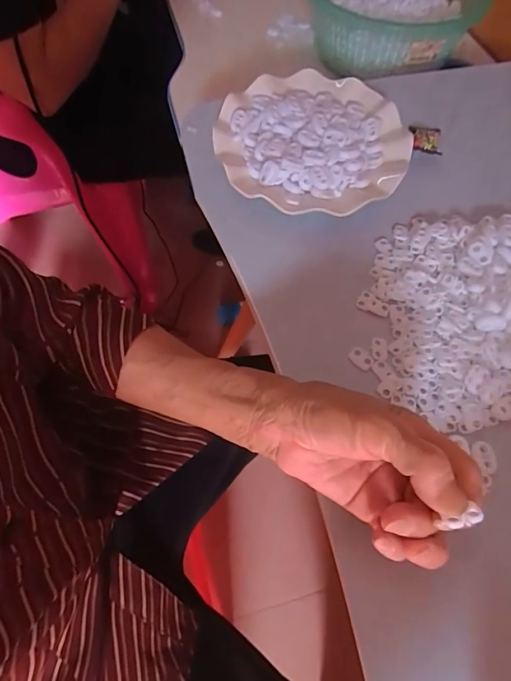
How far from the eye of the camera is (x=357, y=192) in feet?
1.23

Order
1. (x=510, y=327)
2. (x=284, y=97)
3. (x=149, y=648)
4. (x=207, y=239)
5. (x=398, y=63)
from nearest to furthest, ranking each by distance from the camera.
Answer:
1. (x=510, y=327)
2. (x=149, y=648)
3. (x=284, y=97)
4. (x=398, y=63)
5. (x=207, y=239)

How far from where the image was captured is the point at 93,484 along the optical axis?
0.39 meters

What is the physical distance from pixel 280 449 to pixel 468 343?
0.17 m

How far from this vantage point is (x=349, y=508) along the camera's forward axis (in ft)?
0.83

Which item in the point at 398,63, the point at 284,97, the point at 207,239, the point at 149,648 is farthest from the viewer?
the point at 207,239

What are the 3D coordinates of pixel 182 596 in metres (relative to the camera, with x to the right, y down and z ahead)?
(-0.072, 0.254, 0.413)

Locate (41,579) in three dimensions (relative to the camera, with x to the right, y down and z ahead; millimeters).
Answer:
(-140, 156, 271)

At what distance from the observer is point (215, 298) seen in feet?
4.38

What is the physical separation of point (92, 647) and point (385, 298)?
1.230 feet

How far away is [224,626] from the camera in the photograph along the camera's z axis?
43.1 centimetres

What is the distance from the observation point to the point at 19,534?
0.26 m

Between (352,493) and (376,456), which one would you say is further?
(352,493)

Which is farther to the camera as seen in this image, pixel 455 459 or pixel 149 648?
pixel 149 648

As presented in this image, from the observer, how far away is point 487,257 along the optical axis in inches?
13.67

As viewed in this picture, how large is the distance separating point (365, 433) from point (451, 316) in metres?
0.17

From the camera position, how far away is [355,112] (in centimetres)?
41.1

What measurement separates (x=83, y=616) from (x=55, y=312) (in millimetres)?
251

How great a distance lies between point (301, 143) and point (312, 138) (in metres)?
0.01

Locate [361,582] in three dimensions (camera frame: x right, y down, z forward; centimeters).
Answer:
(6.6, 15.1, 26.0)

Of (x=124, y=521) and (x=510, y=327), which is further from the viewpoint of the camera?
(x=124, y=521)

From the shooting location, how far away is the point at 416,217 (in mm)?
377

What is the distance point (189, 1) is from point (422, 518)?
3.062 ft
